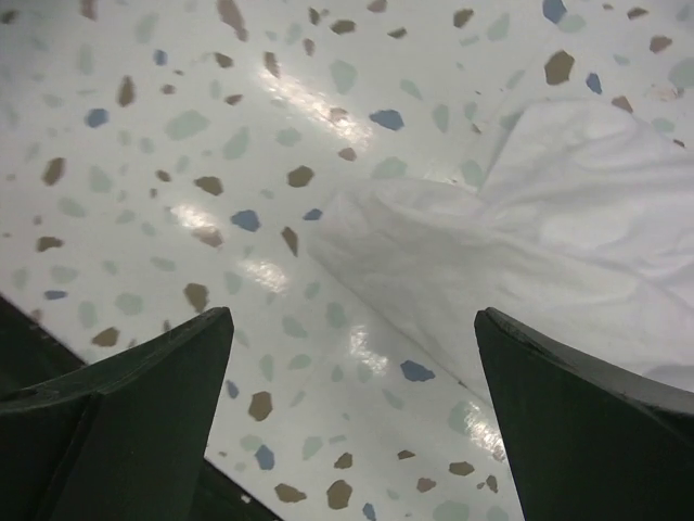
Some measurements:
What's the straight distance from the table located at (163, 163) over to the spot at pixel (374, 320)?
16.4 cm.
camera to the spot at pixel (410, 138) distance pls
24.4 cm.
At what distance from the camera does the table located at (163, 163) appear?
26.6 cm.
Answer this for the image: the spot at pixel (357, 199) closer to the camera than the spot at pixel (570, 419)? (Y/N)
N.
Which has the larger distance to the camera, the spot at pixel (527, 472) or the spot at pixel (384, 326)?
The spot at pixel (384, 326).
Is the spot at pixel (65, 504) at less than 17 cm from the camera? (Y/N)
Y.
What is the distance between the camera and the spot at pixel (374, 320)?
24.9 cm.
